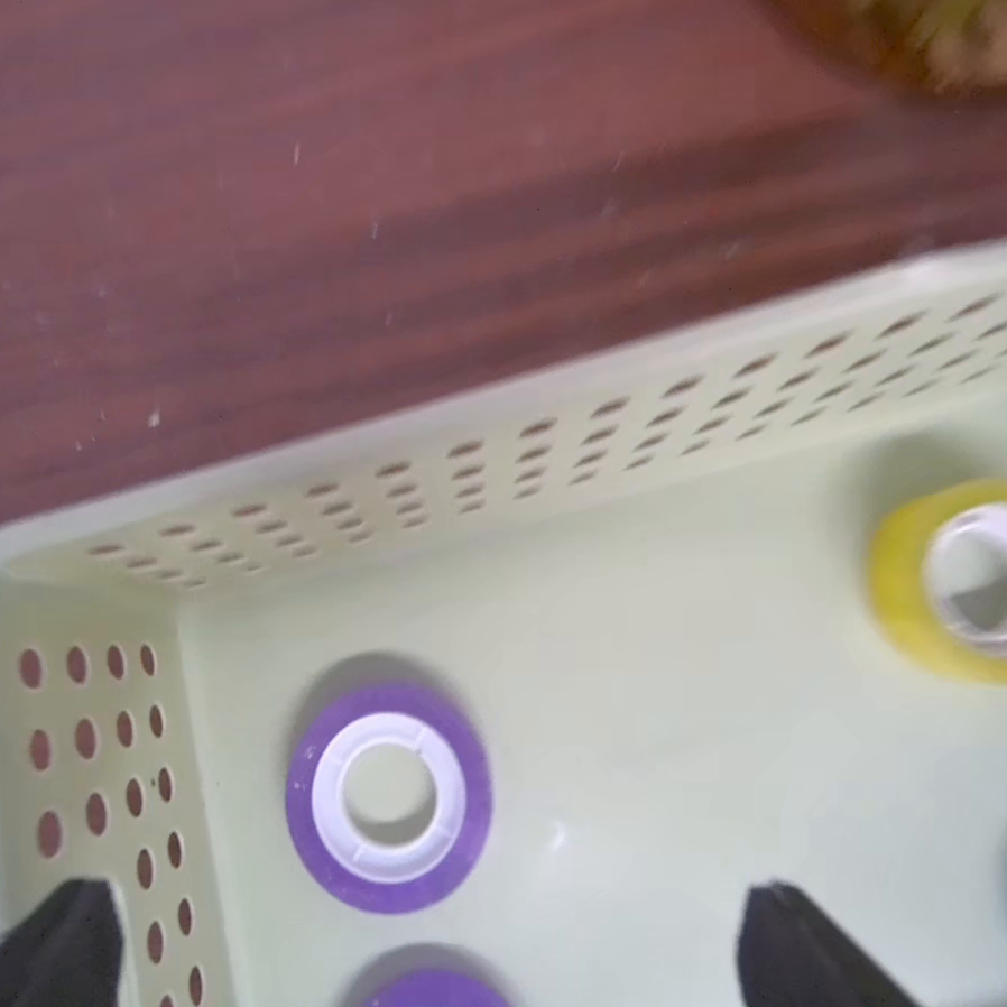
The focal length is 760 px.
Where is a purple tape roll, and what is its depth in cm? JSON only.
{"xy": [382, 878], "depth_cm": 19.2}
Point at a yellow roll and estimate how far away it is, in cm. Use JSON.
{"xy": [996, 518], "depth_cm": 19.8}
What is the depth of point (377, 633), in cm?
20.8
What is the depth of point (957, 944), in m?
0.188
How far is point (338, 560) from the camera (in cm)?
20.5
